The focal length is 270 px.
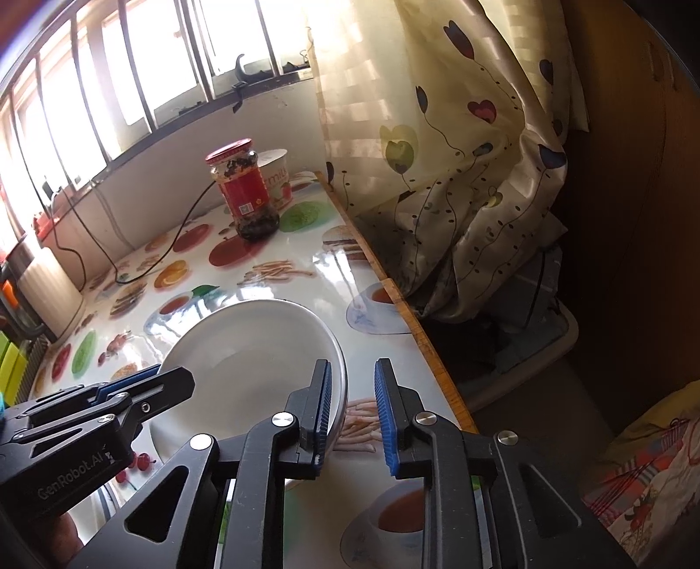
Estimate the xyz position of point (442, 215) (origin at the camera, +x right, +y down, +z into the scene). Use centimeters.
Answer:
(14.1, -12.4, 37.8)

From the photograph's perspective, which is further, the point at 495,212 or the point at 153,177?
the point at 153,177

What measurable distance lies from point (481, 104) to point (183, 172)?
23.14 inches

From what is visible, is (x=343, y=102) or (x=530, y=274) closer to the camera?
(x=343, y=102)

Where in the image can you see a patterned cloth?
(648, 472)

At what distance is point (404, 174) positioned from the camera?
36.0cm

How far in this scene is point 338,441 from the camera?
154 mm

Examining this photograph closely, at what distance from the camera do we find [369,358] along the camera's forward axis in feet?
0.630

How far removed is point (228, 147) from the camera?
27.7 cm

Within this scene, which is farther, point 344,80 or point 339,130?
point 339,130

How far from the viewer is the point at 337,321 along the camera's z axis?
0.223m

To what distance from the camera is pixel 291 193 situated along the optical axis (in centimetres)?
43.4

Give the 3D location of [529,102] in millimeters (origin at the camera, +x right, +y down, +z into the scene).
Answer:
(212, -229, 200)

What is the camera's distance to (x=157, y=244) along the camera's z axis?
0.465 metres

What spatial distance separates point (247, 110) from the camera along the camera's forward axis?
0.410 meters

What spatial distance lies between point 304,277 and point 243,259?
111 millimetres

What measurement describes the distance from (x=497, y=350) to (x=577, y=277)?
34.5 centimetres

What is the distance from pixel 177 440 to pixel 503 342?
577 millimetres
